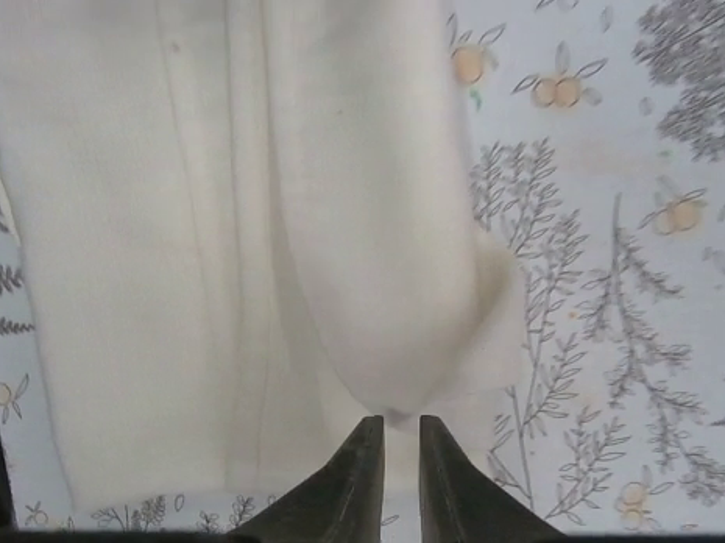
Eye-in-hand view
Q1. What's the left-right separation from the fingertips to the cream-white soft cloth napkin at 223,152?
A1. About 6.6 cm to the left, I think.

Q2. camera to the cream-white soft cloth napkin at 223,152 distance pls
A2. About 22.2 cm.

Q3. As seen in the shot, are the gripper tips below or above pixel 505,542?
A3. The gripper tips appear above pixel 505,542 in the shot.

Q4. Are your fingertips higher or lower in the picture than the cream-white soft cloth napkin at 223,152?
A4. The fingertips are lower in the picture.

